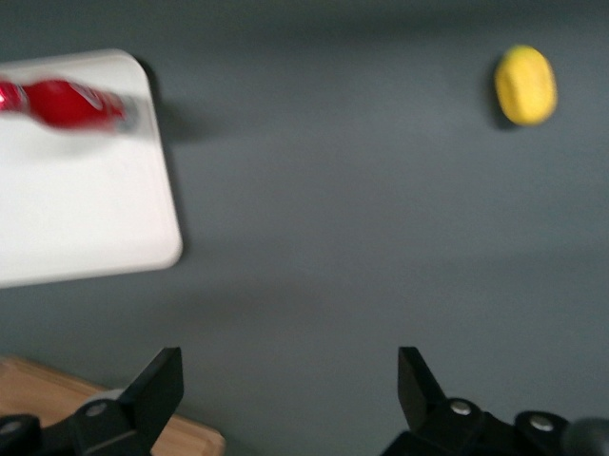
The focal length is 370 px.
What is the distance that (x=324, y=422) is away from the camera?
54.3cm

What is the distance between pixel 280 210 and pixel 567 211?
376mm

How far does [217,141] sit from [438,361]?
42.9 centimetres

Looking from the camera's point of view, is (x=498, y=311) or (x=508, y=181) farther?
(x=498, y=311)

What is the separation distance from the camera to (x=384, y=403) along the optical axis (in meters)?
0.536

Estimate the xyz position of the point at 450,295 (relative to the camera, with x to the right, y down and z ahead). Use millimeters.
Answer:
(194, 92, 501)

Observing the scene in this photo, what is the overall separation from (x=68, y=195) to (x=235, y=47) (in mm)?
284

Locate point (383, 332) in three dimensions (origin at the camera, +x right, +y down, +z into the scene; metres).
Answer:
(0.105, 0.146, 0.512)

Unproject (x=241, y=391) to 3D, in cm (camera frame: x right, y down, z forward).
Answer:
(-9.8, 23.8, 53.1)

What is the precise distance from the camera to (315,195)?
47.1cm

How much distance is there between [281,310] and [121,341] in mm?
231

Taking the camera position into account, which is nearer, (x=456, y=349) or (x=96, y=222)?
(x=96, y=222)

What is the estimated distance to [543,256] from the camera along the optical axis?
0.489 meters

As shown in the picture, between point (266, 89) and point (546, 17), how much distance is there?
0.340 metres

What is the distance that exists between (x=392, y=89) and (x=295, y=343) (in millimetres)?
359

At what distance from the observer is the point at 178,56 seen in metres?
0.436

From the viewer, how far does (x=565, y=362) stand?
1.717ft

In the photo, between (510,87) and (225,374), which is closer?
(510,87)

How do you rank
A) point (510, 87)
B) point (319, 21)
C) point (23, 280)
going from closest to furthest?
point (510, 87), point (319, 21), point (23, 280)

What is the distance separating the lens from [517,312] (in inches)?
19.93

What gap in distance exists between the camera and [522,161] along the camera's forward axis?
1.516 ft

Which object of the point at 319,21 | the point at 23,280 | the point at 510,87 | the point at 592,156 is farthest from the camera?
the point at 23,280

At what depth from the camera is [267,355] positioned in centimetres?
51.9
